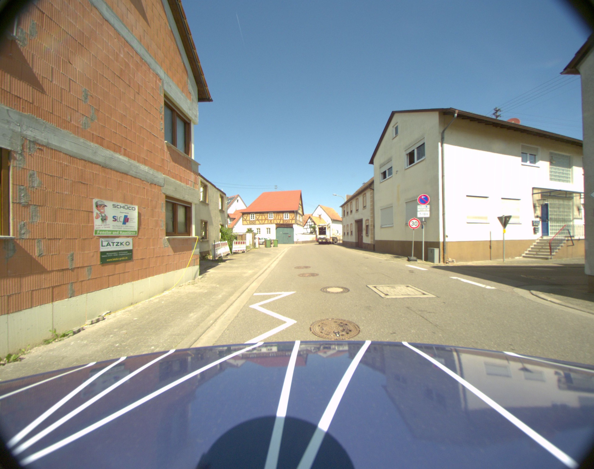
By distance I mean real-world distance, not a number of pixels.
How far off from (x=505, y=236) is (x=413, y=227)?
611cm

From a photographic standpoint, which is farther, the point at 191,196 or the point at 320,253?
the point at 320,253

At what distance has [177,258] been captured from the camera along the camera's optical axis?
6536 mm

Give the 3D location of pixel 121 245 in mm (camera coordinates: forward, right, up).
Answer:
(4562, -3874, -181)

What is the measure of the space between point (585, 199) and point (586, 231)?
0.84 m

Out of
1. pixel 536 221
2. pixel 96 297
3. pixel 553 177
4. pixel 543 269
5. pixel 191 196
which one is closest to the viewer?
pixel 96 297

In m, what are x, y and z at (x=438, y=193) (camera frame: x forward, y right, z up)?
(11.03, 7.40, 2.31)

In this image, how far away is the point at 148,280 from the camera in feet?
17.5

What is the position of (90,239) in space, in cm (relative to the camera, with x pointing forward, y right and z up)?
(389, -387, -5)

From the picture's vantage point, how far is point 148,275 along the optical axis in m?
5.33

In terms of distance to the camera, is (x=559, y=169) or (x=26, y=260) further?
(x=559, y=169)

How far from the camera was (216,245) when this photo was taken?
44.9ft

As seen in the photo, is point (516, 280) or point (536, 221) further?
point (536, 221)

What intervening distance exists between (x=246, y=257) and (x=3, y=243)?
13.4 m

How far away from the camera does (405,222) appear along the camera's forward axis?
45.8 feet

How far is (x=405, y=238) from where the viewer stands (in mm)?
13952

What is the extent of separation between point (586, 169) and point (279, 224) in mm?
37257

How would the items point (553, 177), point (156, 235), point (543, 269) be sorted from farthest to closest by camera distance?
1. point (553, 177)
2. point (543, 269)
3. point (156, 235)

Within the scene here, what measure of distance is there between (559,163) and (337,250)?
17.3 m

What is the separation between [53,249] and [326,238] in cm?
3130

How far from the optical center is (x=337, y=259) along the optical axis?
545 inches

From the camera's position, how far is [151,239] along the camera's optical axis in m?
5.46

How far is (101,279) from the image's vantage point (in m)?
4.10
